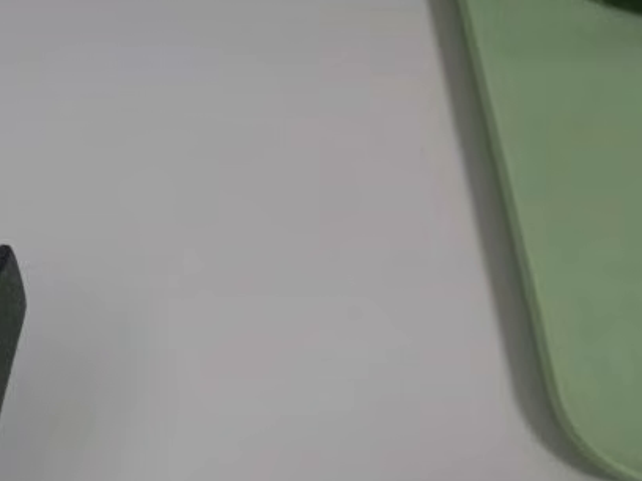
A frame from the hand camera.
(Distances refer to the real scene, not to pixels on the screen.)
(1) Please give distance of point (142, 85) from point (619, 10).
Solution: ~6.6 in
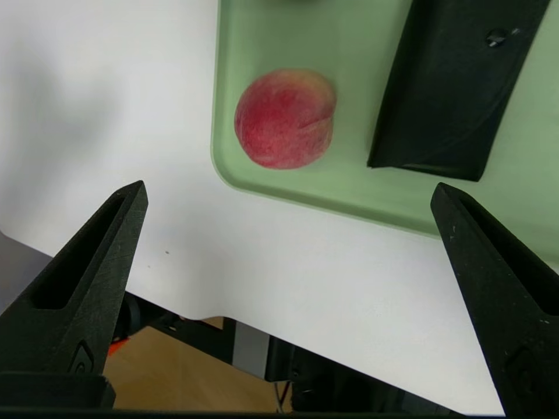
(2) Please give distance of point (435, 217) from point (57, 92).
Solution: ~18.3 in
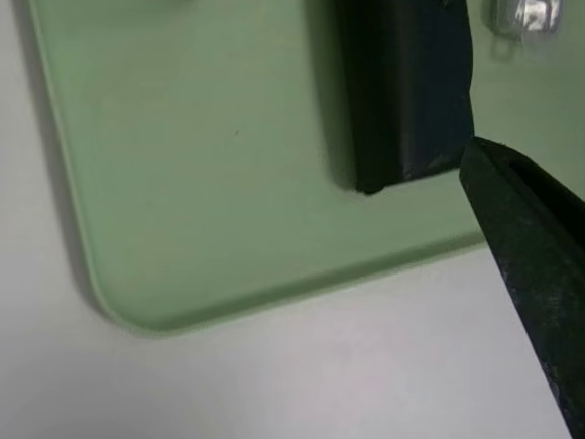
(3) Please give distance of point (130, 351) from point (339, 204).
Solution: ~5.0 in
